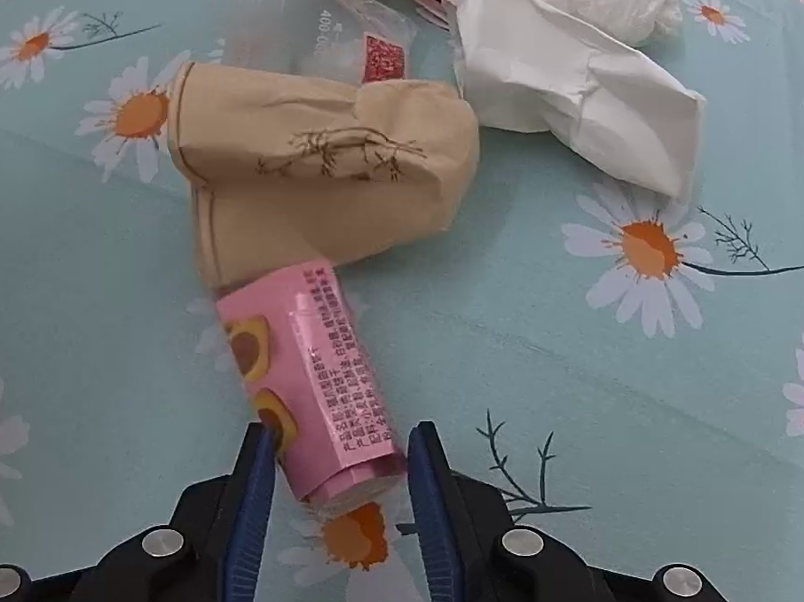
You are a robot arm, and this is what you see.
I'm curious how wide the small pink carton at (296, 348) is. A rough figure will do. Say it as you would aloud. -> three centimetres
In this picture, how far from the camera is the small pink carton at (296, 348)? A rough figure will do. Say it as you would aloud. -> thirteen centimetres
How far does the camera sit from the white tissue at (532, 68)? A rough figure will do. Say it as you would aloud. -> fifteen centimetres
